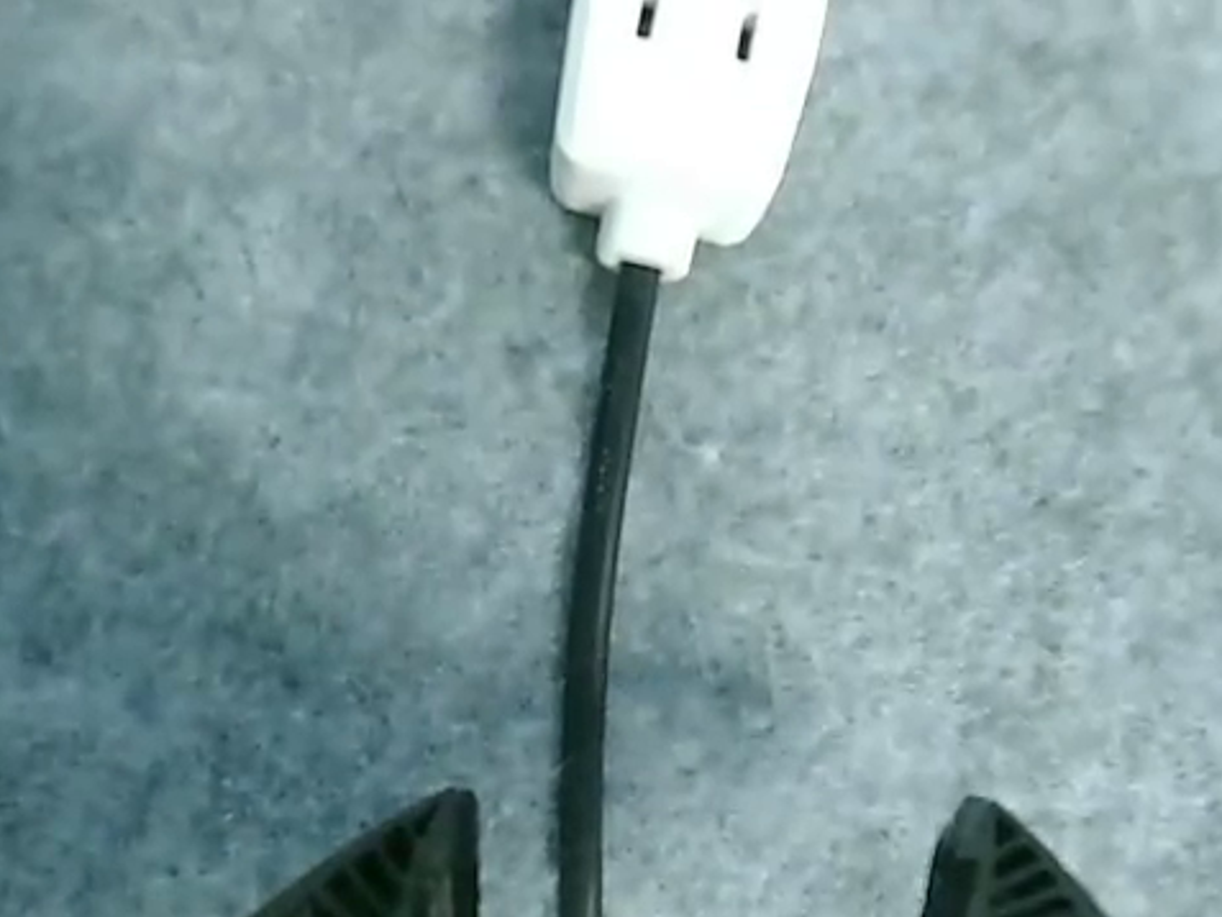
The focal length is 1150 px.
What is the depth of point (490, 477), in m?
0.148
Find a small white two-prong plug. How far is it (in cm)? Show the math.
Location: (685, 88)
Edges: (558, 109), (789, 146)
Size in pixels = √((789 − 558)² + (146 − 109)²) = 234 px
Physical size ≈ 2.7 cm
Distance from the camera = focal length × physical size ÷ size in pixels = 1150 × 2.7 ÷ 234 = 13.3 cm
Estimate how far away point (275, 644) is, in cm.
14.5
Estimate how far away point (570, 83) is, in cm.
13.6
